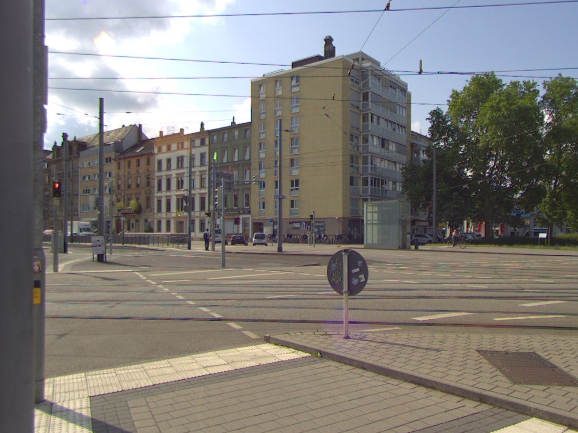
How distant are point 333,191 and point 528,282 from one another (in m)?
47.6

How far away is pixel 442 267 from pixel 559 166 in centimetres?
5462

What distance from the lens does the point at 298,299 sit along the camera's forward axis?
32.2 ft

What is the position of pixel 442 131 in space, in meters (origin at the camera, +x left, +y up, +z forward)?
(-19.53, 10.39, 61.29)

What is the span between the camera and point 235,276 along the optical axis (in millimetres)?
14466

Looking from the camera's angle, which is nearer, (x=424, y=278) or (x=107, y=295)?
(x=107, y=295)

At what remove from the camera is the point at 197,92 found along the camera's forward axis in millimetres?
1971

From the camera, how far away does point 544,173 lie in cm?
5700

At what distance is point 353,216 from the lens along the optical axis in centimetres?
6196

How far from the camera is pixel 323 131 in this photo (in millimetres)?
62061

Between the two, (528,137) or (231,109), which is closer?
(231,109)

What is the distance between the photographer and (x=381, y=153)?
64941 mm

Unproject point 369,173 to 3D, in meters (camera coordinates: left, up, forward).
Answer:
(-10.56, 5.45, 62.89)

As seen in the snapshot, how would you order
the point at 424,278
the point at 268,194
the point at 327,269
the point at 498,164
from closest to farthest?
1. the point at 424,278
2. the point at 327,269
3. the point at 498,164
4. the point at 268,194

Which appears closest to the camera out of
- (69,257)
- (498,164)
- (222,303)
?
(222,303)

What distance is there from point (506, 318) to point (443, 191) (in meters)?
50.7

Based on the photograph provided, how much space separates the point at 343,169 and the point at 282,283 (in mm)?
48325

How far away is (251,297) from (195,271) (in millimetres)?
6012

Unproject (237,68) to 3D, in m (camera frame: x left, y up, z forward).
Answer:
(0.23, 0.63, 2.11)

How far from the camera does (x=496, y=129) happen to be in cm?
5201

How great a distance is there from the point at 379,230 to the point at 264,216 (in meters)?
26.7

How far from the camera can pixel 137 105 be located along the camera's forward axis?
448cm

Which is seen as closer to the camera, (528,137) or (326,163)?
(528,137)
